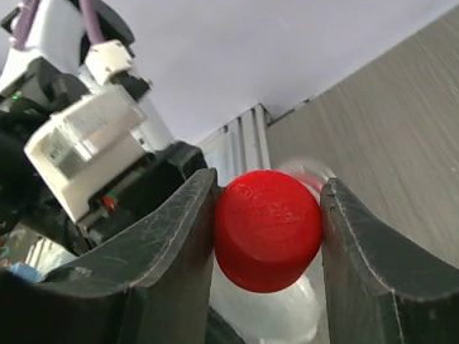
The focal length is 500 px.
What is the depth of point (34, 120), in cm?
34.3
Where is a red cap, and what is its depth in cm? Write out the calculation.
Pixel: (268, 232)
Endpoints: (268, 171), (268, 291)
Size in pixels = 291 − 171 = 120 px
Actual size ≈ 3.2 cm
Distance from the camera = focal length × actual size / size in pixels = 500 × 3.2 / 120 = 13.3 cm
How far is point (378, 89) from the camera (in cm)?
69.3
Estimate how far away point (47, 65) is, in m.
0.395
